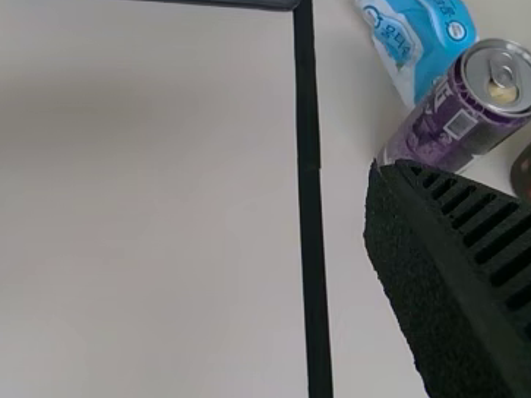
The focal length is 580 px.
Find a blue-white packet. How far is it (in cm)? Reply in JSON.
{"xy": [420, 24], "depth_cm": 46.9}
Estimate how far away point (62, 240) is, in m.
0.433
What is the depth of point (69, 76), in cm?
49.1
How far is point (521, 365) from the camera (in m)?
0.065
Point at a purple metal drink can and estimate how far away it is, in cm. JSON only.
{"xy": [492, 91], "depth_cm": 33.8}
